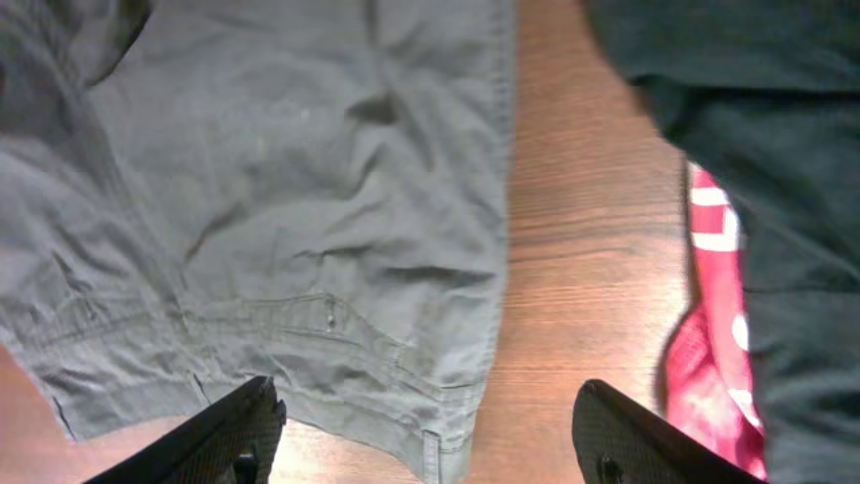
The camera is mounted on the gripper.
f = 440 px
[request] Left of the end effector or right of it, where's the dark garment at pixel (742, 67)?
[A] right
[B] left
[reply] [A]
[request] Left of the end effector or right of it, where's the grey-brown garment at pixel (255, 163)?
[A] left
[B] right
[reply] [A]
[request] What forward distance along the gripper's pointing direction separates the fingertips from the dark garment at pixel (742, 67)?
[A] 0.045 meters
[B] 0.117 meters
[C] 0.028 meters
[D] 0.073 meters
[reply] [B]
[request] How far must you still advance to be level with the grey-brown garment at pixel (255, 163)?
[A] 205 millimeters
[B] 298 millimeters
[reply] [A]
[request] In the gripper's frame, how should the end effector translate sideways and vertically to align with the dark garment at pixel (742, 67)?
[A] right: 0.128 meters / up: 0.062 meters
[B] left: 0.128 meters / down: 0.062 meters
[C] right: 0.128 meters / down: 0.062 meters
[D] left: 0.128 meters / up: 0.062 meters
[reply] [A]
